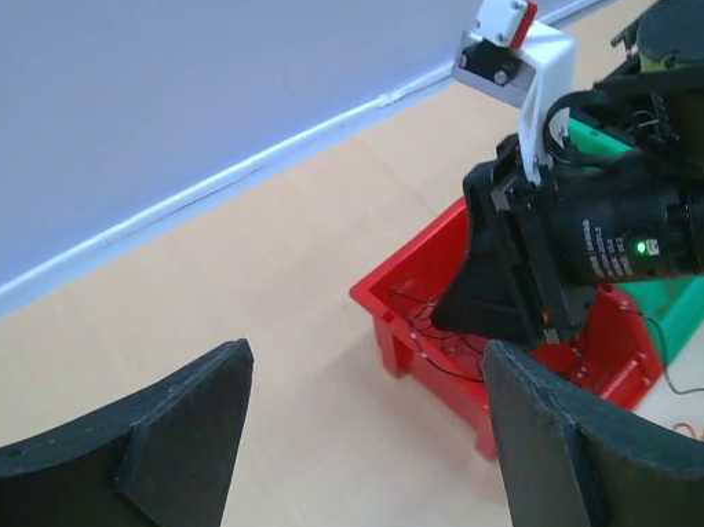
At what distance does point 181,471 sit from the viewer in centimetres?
10.0

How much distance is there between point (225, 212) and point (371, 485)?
292 millimetres

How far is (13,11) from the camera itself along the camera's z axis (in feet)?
1.25

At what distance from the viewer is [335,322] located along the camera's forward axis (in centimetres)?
43.4

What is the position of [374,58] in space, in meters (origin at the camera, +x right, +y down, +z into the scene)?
(0.024, -0.213, 0.572)

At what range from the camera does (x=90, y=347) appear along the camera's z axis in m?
0.45

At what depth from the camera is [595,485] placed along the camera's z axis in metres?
0.07

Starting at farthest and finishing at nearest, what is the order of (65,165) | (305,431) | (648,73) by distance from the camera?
(65,165) > (305,431) > (648,73)

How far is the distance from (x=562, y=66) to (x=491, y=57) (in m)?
0.03

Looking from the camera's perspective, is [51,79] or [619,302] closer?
[619,302]

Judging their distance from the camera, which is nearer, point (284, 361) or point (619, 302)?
point (619, 302)

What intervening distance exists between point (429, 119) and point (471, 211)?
13.26 inches

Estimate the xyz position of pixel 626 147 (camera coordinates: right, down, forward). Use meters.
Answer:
(0.211, -0.089, 0.404)

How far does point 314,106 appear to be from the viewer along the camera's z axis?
22.41 inches

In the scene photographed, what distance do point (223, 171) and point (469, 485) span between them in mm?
380

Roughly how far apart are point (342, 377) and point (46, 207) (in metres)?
0.30

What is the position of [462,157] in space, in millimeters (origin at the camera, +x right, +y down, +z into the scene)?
(109, -104, 531)

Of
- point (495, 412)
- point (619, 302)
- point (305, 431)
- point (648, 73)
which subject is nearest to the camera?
point (495, 412)

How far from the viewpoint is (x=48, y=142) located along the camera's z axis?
1.467 feet

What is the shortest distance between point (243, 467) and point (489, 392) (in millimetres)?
280

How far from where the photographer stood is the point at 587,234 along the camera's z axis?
228mm

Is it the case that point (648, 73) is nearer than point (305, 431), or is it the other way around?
point (648, 73)

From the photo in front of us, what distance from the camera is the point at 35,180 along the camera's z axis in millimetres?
461
